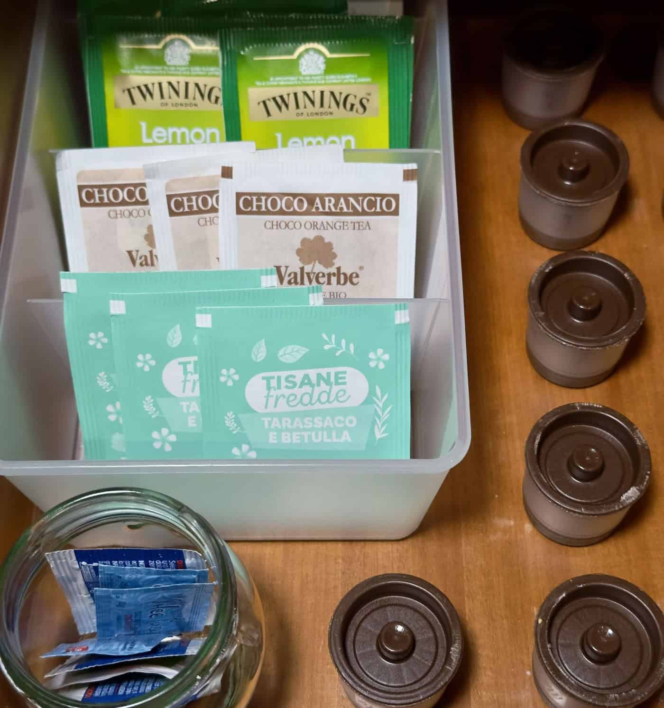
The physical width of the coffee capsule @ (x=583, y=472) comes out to 1.5 in.
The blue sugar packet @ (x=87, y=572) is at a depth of 15.5 in.
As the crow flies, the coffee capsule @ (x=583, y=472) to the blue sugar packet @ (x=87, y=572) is 6.0 in.
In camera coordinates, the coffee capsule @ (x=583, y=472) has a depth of 16.8 in.
